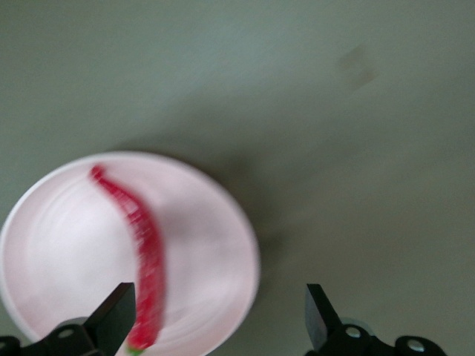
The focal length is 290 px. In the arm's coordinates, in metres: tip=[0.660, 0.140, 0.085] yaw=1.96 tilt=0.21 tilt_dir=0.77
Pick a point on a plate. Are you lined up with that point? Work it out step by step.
Plate: at (67, 248)
Going straight down, the gripper lands at: (219, 227)
Gap right in the image ≈ -0.129 m
Gap up in the image ≈ -0.015 m
Image right, in the arm's axes = (cos(yaw), sin(yaw)) = (cos(1.96), sin(1.96)) = (-0.379, 0.925)
Image up, in the arm's axes = (-sin(yaw), cos(yaw)) = (-0.925, -0.379)
Move = gap right · image right + gap up · image up = -0.129 · (-0.379, 0.925) + (-0.015) · (-0.925, -0.379) = (0.063, -0.114) m
New position = tip + move = (0.660, 0.140) + (0.063, -0.114) = (0.723, 0.026) m
Length of the move = √(0.063² + (-0.114)²) = 0.130 m
Lined up (within 0.02 m)? 0.130 ≥ 0.02, so no
